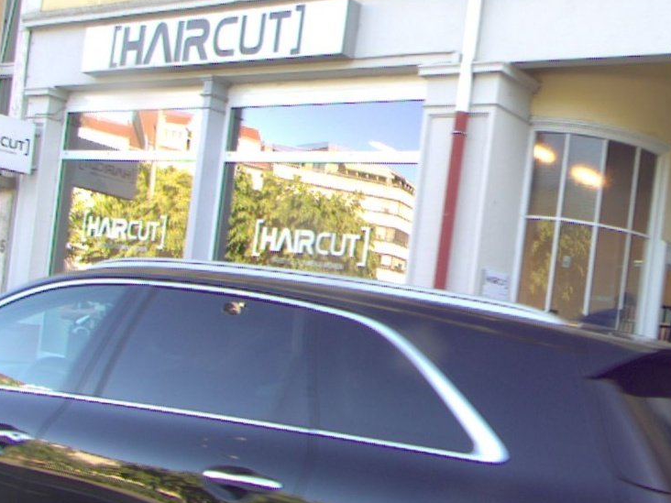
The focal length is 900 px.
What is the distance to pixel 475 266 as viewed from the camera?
298 inches

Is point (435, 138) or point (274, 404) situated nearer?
point (274, 404)

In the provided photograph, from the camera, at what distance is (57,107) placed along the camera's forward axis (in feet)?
40.0

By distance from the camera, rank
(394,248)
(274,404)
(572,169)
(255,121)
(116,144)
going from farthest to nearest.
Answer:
(394,248) > (116,144) > (255,121) > (572,169) > (274,404)

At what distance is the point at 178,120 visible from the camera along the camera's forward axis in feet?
41.0

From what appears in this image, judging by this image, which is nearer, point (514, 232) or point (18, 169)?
point (514, 232)

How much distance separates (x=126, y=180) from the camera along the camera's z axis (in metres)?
13.3

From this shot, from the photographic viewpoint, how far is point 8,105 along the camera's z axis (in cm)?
1458

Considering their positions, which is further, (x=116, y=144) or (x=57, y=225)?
(x=116, y=144)

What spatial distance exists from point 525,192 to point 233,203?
3.54 m

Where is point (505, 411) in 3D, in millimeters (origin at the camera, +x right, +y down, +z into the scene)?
(428, 389, 2245)

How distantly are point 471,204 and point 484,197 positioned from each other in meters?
0.15

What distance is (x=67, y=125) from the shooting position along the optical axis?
1221 centimetres

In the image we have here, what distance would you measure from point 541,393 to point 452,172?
218 inches

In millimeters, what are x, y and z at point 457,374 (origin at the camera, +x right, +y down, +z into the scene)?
(327, 313, 2392)

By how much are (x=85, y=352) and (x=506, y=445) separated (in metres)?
1.69

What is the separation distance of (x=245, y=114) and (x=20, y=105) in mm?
3539

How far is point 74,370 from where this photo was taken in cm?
326

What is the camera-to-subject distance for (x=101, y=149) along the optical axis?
42.1 feet

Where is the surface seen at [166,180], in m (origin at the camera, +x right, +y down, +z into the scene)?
(-2.29, -0.94, 13.77)

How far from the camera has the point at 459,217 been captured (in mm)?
7751

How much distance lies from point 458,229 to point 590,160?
1320 mm

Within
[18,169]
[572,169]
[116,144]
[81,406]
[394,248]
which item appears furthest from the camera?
[394,248]
